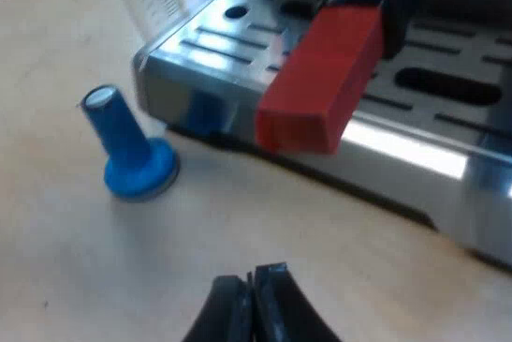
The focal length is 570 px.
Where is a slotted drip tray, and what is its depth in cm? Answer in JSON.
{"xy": [426, 151], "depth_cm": 26.9}
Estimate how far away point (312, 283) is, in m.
0.302
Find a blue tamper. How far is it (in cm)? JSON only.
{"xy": [128, 151], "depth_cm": 36.4}
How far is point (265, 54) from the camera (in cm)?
35.4
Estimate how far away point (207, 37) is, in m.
0.385
